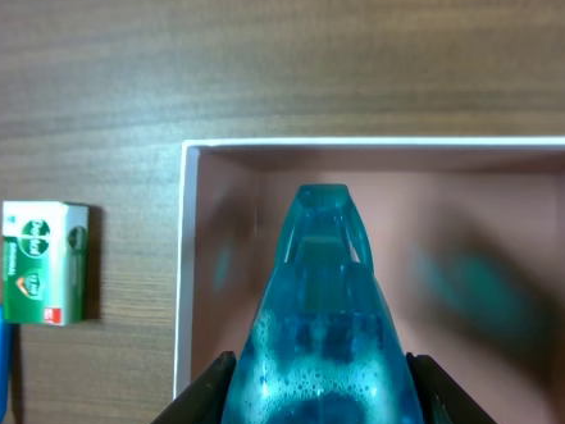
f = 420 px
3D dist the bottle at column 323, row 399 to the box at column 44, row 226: 11.8 inches
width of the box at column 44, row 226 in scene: 2.2 inches
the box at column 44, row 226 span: 3.3 inches
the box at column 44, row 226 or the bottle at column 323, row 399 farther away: The box
